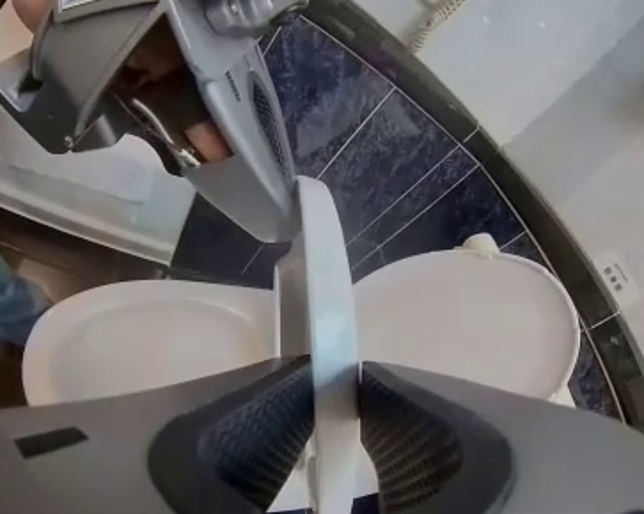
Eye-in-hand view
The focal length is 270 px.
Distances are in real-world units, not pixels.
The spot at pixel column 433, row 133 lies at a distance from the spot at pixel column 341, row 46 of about 28.2 centimetres.
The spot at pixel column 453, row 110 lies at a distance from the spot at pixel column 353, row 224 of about 40.2 centimetres.
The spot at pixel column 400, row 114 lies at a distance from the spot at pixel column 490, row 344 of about 45.2 centimetres.
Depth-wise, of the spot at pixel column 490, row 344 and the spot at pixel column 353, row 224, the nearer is the spot at pixel column 490, row 344.
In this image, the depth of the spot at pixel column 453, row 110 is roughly 47.6 centimetres.
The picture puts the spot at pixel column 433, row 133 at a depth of 52.6 centimetres.
